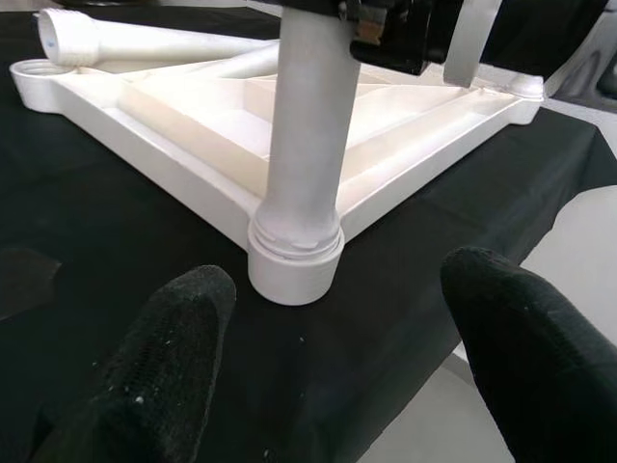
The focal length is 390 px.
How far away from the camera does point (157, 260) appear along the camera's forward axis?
0.22 m

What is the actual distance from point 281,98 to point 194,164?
0.12 meters

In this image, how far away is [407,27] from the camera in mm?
108

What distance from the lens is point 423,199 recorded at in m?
0.32

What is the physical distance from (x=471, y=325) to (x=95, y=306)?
18.0 centimetres

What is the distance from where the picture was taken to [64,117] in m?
0.33

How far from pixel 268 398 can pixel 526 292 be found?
0.13 meters

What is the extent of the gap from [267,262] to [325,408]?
2.84 inches

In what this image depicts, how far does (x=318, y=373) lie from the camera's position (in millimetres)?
187

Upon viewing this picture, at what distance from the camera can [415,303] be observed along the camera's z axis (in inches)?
9.14

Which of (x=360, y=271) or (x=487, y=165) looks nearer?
(x=360, y=271)

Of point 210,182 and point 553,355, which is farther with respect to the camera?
point 210,182

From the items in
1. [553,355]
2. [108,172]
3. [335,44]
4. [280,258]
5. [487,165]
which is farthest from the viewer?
[487,165]

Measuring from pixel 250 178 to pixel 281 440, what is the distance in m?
0.14

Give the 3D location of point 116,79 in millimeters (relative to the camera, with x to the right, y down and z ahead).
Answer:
(-160, -125, 323)

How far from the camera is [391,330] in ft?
0.71

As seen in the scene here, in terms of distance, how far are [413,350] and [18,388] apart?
0.609 ft

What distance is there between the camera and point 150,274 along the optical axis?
0.707 ft

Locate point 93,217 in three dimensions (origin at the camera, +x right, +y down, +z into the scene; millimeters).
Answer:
(-135, -8, 243)

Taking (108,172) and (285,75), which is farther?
(108,172)

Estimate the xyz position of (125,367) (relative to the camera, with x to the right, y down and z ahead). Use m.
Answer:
(-0.029, 0.021, 0.061)

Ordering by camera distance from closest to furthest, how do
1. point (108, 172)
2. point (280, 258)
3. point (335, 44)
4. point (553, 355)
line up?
point (553, 355) < point (335, 44) < point (280, 258) < point (108, 172)

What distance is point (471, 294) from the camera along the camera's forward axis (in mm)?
86
